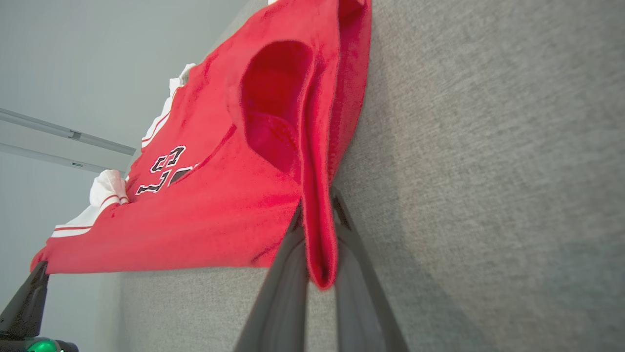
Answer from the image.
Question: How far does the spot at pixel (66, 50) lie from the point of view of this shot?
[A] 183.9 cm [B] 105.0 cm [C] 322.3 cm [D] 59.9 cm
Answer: [D]

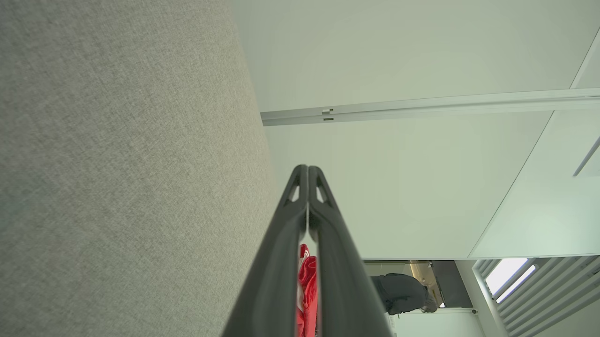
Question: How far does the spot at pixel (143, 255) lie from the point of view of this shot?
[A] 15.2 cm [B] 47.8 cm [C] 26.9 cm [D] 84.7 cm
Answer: [A]

